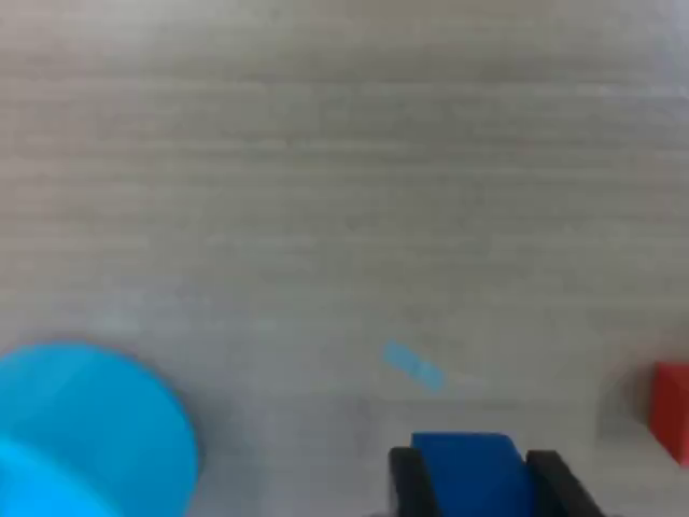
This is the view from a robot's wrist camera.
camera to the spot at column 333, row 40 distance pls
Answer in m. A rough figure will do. The camera is 0.19 meters from the spot at column 333, row 40.
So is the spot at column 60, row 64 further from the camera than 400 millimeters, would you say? no
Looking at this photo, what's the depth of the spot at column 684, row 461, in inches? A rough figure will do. Approximately 8 inches.
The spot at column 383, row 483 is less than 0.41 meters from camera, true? yes
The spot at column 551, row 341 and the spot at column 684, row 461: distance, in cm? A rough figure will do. Close to 5 centimeters.
